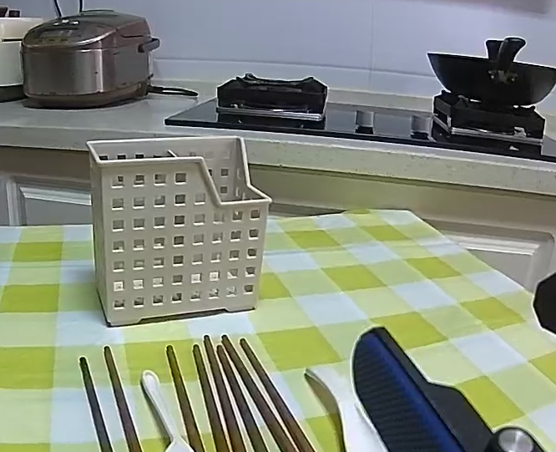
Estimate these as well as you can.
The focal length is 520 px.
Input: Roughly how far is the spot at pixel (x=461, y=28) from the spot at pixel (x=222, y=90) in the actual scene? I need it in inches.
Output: 27.8in.
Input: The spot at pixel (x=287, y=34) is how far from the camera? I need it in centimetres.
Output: 130.1cm.
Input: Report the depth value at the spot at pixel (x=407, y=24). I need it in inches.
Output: 49.5in.
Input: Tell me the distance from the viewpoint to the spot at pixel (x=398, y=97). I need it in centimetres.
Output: 131.0cm.
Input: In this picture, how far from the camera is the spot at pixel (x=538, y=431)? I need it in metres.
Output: 0.338m.
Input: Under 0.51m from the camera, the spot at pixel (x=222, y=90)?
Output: No.
